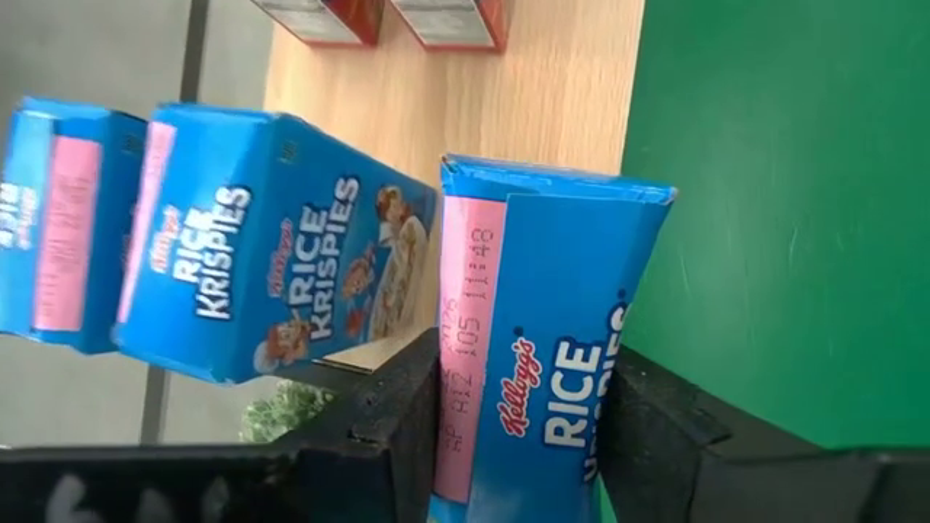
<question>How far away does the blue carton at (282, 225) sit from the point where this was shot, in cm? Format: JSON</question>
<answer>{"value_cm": 13}</answer>
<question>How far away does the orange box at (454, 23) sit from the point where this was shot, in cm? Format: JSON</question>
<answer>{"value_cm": 20}</answer>
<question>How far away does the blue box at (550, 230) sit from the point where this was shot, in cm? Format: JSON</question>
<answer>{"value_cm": 7}</answer>
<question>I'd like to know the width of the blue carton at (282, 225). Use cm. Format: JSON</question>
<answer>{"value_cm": 7}</answer>
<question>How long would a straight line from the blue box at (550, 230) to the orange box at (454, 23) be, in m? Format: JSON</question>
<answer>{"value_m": 0.16}</answer>
